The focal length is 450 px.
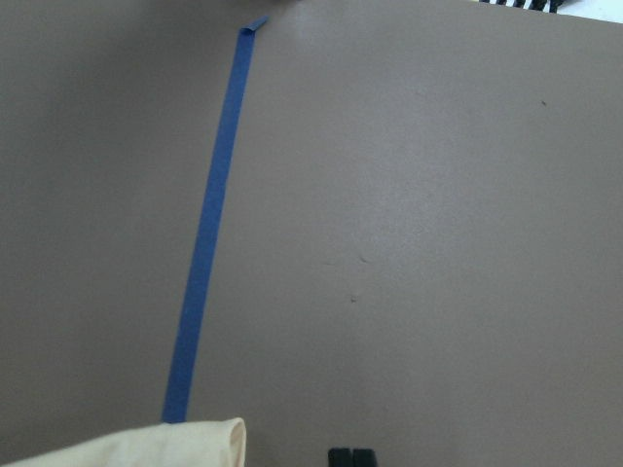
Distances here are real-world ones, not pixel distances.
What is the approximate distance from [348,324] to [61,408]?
12.7 centimetres

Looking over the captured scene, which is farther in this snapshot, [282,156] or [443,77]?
[443,77]

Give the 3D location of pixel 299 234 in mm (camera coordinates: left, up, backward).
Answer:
(7, -1, -227)

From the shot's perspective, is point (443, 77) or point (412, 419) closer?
point (412, 419)

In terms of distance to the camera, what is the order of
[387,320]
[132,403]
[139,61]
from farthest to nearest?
[139,61] > [387,320] > [132,403]

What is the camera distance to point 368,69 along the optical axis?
0.893ft

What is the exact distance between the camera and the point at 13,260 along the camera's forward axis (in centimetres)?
20.7

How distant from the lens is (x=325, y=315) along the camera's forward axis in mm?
212

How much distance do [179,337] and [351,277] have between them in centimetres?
8.5

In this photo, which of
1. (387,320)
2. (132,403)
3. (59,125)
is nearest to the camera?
(132,403)

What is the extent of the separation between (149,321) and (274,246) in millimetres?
67

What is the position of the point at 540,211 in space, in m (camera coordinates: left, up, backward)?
(-0.125, 0.011, -0.246)

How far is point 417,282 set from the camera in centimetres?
22.3

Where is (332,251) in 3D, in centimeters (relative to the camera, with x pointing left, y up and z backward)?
(-1.0, -1.0, -22.5)

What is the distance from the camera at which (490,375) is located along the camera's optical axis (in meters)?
0.209

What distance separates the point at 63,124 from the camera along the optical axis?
0.778 ft

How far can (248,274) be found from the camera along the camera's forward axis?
0.216 meters

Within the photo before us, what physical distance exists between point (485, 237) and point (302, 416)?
12.9 cm

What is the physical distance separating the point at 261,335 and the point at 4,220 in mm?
135

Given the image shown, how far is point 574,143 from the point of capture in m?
0.267

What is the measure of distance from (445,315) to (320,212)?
0.262 ft

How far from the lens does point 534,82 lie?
0.282 meters

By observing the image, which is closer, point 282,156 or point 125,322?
point 125,322
